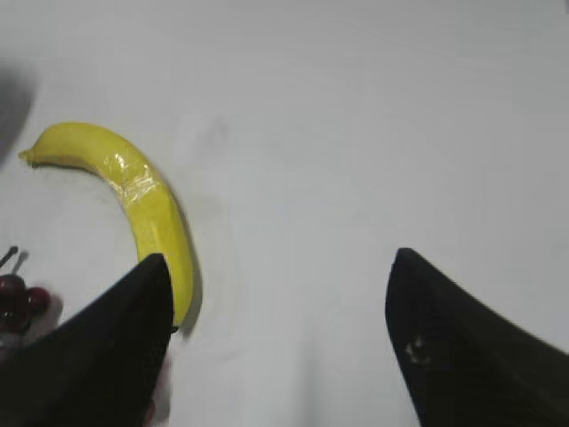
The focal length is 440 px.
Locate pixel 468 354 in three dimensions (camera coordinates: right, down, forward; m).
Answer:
(0.032, 0.027, 0.077)

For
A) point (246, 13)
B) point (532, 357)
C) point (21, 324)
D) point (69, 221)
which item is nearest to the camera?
point (532, 357)

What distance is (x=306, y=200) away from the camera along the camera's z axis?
1.052 ft

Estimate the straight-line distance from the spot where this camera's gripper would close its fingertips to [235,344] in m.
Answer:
0.185

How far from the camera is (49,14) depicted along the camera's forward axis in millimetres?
364

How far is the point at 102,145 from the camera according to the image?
0.951ft

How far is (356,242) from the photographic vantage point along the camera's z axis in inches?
12.31

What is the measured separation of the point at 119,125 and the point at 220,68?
9.0cm

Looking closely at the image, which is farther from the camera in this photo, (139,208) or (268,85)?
(268,85)

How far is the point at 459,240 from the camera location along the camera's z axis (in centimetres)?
31.6

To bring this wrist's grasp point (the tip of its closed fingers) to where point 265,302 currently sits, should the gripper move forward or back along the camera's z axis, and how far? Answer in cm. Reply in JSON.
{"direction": "forward", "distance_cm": 17.7}

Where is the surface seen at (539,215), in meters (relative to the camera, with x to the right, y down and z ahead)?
(0.186, 0.013, 0.323)

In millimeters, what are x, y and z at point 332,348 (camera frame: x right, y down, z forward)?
(30, 100, 291)

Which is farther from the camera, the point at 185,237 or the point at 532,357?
the point at 185,237

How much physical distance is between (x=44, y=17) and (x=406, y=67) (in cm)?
30.2

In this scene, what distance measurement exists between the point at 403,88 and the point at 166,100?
188mm

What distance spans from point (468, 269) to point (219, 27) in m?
0.273

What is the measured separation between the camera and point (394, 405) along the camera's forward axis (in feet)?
0.927

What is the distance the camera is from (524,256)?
31.4 centimetres

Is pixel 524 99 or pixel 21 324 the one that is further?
pixel 524 99

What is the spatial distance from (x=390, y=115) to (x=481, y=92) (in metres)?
0.077

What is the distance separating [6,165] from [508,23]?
41.4cm

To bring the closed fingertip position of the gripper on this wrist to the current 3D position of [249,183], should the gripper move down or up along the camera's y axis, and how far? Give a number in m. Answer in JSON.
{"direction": "up", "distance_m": 0.036}

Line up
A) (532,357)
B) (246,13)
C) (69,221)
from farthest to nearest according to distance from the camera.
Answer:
1. (246,13)
2. (69,221)
3. (532,357)

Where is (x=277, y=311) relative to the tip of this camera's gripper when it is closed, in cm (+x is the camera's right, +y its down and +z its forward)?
(-0.5, 5.2, 17.5)

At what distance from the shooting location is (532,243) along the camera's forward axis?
12.48 inches

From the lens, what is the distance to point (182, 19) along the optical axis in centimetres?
36.6
